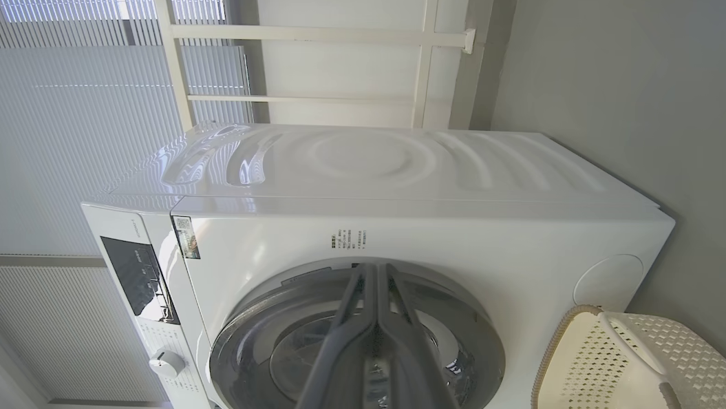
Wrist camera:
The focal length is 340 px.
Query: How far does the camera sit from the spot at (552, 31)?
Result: 82.4 centimetres
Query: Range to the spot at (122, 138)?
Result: 118.2 centimetres
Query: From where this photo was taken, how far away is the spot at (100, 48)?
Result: 106.4 centimetres
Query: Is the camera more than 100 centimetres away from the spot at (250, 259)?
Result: no
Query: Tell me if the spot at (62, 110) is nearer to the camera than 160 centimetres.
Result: yes
